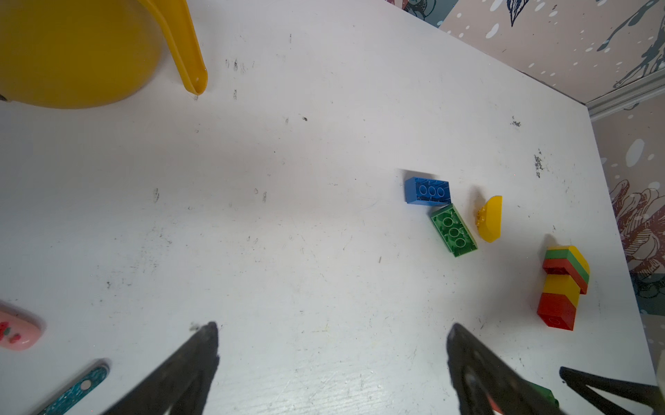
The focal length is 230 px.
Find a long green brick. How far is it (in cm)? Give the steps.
Location: (446, 219)
Edges: (440, 209), (466, 253)
Apparent size = √((466 - 440)² + (253 - 209)²) = 51 px
Real size ≈ 6.8 cm
Distance from the camera = focal length × real size / apparent size = 230 × 6.8 / 51 = 30.7 cm
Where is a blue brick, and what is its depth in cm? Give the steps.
Location: (428, 192)
Edges: (426, 205), (429, 179)
Apparent size = √((429 - 426)² + (205 - 179)²) = 26 px
Real size ≈ 3.8 cm
Distance from the camera = focal length × real size / apparent size = 230 × 3.8 / 26 = 33.6 cm
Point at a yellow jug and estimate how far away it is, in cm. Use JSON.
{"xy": [81, 49], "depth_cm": 15.9}
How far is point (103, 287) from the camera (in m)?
0.191
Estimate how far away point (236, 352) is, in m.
0.216
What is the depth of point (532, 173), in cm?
46.9
